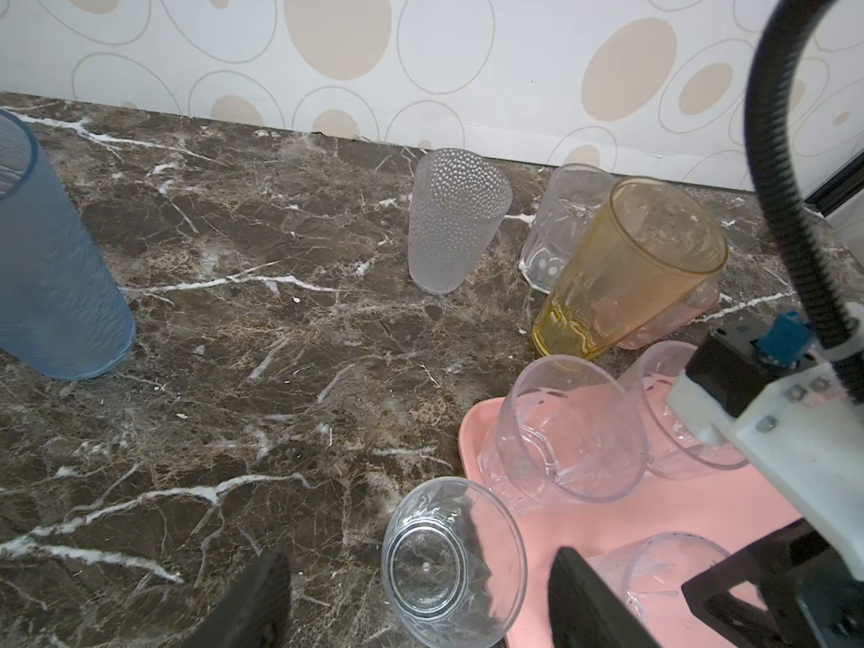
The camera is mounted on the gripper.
Suppose the frame gets spun around a half turn. Would the frosted whitish dimpled tumbler at pixel (462, 190) then be to the left or right of the tall amber-yellow translucent tumbler at pixel (605, 290)?
Answer:
right
If the aim is to nudge the tall amber-yellow translucent tumbler at pixel (605, 290) so it ends up nearer the frosted whitish dimpled tumbler at pixel (462, 190), should the gripper contact the tall amber-yellow translucent tumbler at pixel (605, 290) on its right or left side from the camera's perspective?
Answer:
right
